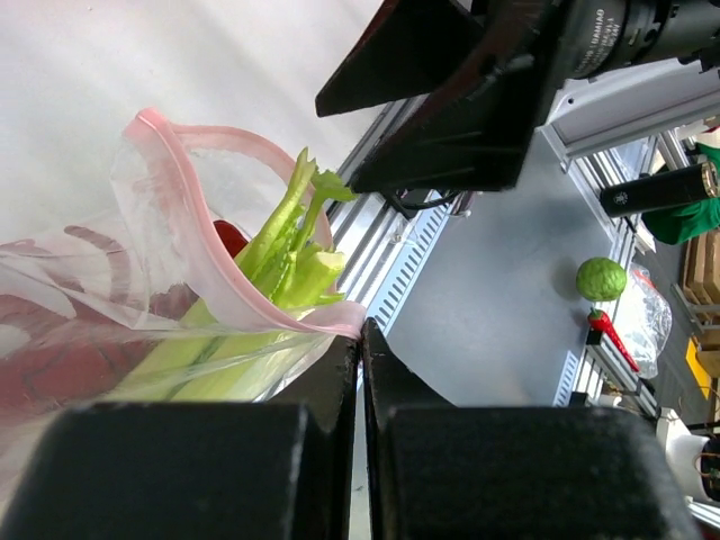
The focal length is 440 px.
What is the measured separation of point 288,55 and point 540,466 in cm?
50.2

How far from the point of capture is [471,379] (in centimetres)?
57.0

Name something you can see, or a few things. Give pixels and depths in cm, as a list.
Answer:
- green fruit (602,278): 70.9 cm

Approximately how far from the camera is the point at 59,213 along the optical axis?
1.053 ft

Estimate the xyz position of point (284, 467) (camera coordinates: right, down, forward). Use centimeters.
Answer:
(-0.6, 1.4, 3.3)

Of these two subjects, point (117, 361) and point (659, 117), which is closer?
point (117, 361)

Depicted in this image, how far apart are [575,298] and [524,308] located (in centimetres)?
15.5

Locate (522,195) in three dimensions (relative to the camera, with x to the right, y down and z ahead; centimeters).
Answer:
(25.1, -12.4, 69.3)

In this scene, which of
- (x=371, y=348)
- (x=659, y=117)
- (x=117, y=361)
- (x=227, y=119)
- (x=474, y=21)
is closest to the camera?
(x=371, y=348)

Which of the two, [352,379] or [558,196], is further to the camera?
[558,196]

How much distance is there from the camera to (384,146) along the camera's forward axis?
20.5 cm

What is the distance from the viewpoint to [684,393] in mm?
3111

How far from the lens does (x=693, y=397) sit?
320.8cm

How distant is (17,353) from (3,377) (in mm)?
15

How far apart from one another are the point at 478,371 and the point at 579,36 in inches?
17.88

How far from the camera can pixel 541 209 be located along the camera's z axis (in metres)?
0.724

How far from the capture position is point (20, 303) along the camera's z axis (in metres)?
0.278

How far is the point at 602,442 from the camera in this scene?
33 mm
